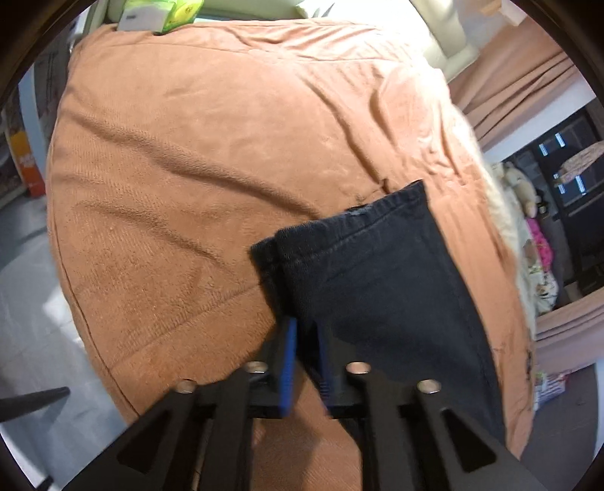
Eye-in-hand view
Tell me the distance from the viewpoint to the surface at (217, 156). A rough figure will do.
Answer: approximately 0.14 m
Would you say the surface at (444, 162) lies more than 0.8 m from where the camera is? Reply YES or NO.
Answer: NO
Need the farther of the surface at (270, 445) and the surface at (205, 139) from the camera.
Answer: the surface at (205, 139)
